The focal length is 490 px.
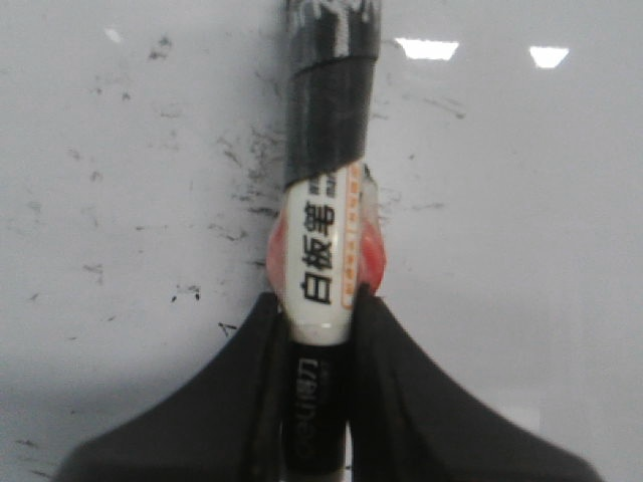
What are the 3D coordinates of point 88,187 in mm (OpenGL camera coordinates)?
(-66, 9, -140)

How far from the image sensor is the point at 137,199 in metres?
0.14

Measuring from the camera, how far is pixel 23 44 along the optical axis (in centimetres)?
13.0

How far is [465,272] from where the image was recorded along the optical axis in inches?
5.68

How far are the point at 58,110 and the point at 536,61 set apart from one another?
12.7cm

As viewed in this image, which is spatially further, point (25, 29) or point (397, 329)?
point (25, 29)

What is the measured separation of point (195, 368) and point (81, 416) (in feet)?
0.14

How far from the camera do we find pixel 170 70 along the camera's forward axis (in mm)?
130

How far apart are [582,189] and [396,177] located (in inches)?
2.01

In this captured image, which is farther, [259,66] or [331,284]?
[259,66]

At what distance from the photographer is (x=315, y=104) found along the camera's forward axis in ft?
0.32

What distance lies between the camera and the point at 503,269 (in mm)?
144

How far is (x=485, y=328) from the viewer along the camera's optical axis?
0.490ft

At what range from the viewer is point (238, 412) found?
0.07 meters

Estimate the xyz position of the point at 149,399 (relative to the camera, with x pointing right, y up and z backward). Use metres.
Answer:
(-0.055, -0.058, -0.158)

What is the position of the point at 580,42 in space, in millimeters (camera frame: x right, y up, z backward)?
(65, 44, -125)

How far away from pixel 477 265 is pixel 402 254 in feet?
0.07

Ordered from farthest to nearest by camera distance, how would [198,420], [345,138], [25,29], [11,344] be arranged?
[11,344], [25,29], [345,138], [198,420]

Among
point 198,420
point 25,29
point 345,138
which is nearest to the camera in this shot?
point 198,420

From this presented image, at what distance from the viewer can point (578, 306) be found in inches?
5.77

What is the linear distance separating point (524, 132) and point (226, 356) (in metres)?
0.10

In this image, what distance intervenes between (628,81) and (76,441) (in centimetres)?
19.6
